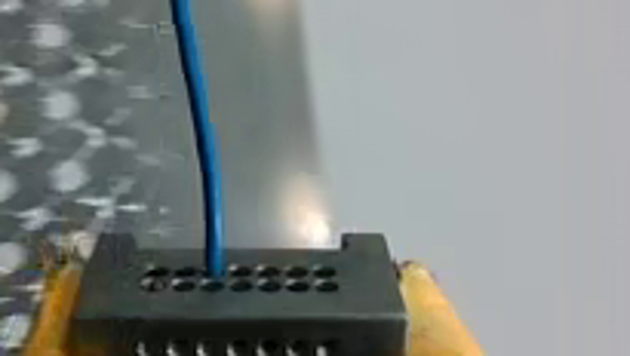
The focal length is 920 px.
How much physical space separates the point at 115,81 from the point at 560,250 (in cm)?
14.9

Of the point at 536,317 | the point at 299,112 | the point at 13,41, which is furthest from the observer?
the point at 536,317

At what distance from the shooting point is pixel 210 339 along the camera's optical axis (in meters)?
0.114

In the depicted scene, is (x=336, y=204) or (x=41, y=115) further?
(x=336, y=204)

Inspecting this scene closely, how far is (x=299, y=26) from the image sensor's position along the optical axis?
10.73 inches

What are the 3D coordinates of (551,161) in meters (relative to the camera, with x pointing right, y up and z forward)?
(0.074, 0.005, 0.300)

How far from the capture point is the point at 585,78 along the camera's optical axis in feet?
0.999

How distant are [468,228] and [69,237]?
121 millimetres

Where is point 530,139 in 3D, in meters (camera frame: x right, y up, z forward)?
(0.067, 0.012, 0.297)

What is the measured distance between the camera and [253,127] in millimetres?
267

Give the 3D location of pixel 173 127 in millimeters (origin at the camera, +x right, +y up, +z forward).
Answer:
(-40, 14, 260)

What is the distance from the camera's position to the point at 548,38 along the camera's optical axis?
29.9 cm

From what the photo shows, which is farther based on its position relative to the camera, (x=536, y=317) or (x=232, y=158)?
(x=536, y=317)

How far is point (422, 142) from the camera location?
11.21 inches

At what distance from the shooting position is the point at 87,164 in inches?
9.96

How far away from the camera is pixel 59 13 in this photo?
25.2 centimetres

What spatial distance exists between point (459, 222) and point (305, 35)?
74 mm

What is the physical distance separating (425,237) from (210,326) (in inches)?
7.00

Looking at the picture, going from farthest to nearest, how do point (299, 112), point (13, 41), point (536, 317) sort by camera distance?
point (536, 317) → point (299, 112) → point (13, 41)

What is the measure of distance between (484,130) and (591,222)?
0.048 metres

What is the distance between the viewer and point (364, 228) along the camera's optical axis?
0.279 meters

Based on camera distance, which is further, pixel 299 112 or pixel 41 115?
pixel 299 112

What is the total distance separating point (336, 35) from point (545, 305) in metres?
0.108
